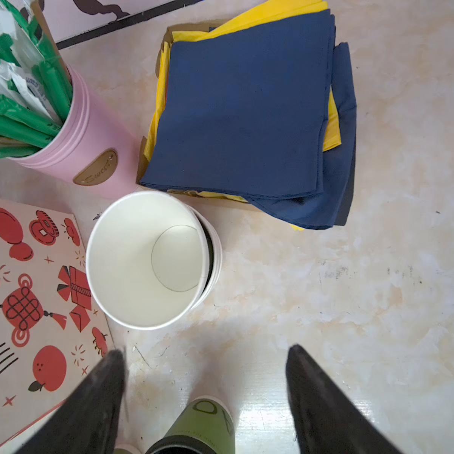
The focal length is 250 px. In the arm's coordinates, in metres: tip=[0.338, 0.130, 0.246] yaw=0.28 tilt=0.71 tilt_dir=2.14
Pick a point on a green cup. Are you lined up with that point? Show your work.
Green cup: pixel (200, 432)
Spot straight below the gripper: (246, 298)
Offset right in the picture: about -0.039 m
Offset up in the picture: about -0.102 m
Picture right, in the arm's axes = (cos(yaw), sin(yaw)) = (cos(0.28), sin(0.28)) = (0.961, 0.276)
Picture up, in the arm's axes = (-sin(yaw), cos(yaw)) = (-0.276, 0.961)
Move = offset right * picture right + offset up * picture up = -0.039 * (0.961, 0.276) + (-0.102) * (-0.276, 0.961) = (-0.009, -0.109) m
Target = tip + move = (0.338, 0.130) + (-0.009, -0.109) = (0.329, 0.021) m
Distance to move = sqrt((-0.009)^2 + (-0.109)^2) = 0.109 m
Lined up (within 0.02 m)? 0.109 >= 0.02, so no
